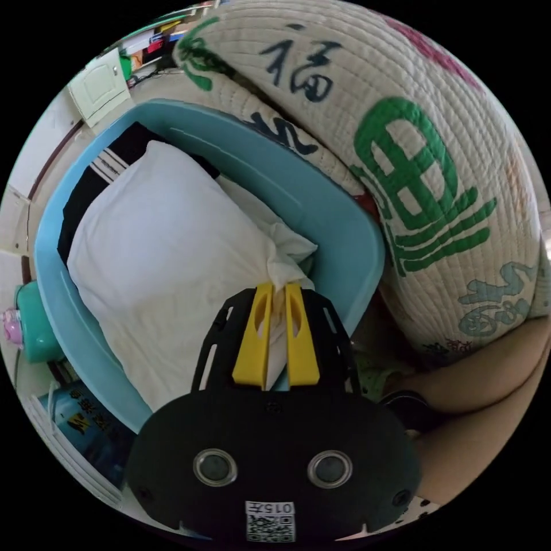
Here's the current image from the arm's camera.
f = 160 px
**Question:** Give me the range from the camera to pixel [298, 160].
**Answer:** about 201 mm

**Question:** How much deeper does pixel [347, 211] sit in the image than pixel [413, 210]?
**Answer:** about 100 mm

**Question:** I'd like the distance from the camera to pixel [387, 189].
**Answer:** about 143 mm

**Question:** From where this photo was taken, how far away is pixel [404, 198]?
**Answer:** about 128 mm

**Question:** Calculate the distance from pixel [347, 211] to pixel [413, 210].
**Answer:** about 112 mm

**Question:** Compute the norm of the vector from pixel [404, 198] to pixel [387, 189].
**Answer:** about 25 mm

